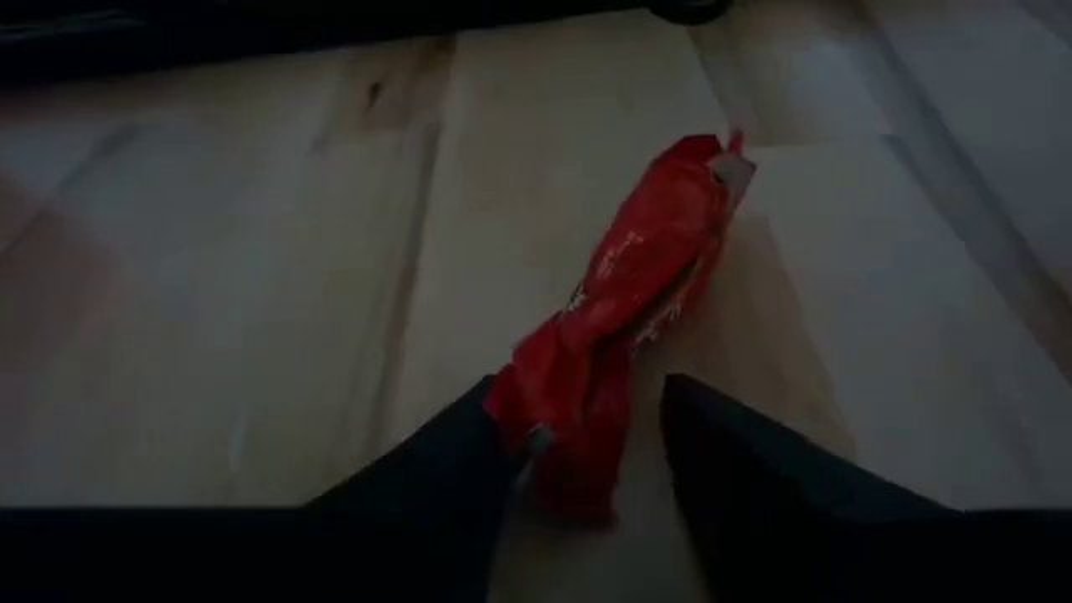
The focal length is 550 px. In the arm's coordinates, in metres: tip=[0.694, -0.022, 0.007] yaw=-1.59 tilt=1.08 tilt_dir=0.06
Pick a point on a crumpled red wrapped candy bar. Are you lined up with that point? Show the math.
Crumpled red wrapped candy bar: at (628, 327)
Spot straight below the gripper: (592, 397)
Offset right in the picture: about 0.007 m
Offset up in the picture: about 0.001 m
Picture right, in the arm's axes = (cos(yaw), sin(yaw)) = (cos(-1.59), sin(-1.59)) = (-0.019, -1.000)
Picture up, in the arm's axes = (-sin(yaw), cos(yaw)) = (1.000, -0.019)
Move = offset right * picture right + offset up * picture up = 0.007 * (-0.019, -1.000) + 0.001 * (1.000, -0.019) = (0.001, -0.007) m
Target = tip + move = (0.694, -0.022) + (0.001, -0.007) = (0.695, -0.029) m
Length of the move = sqrt(0.001^2 + (-0.007)^2) = 0.007 m
Lined up (within 0.02 m)? 0.007 < 0.02, so yes
